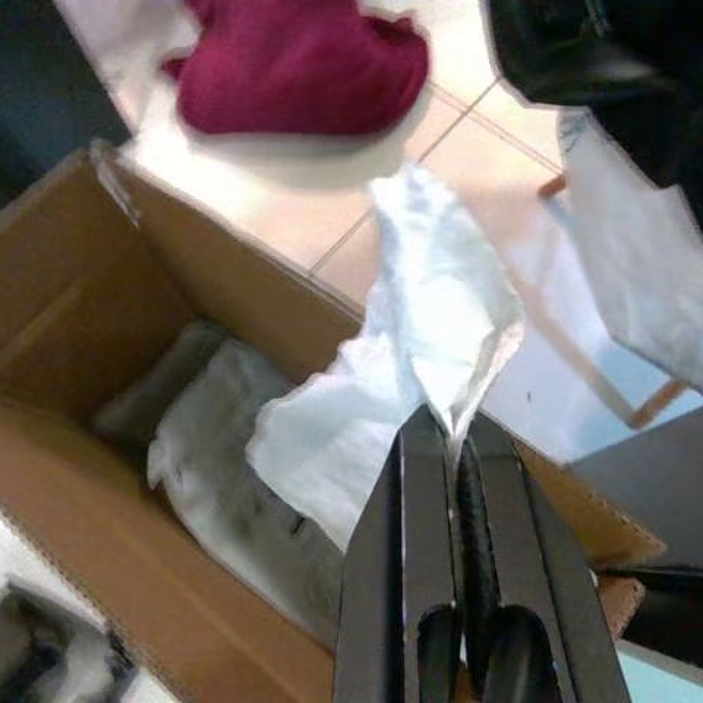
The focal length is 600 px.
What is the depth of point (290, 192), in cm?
87.3
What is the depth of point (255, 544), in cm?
52.3
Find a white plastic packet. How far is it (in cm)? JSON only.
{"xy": [443, 328], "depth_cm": 10.4}
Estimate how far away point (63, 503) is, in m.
0.376
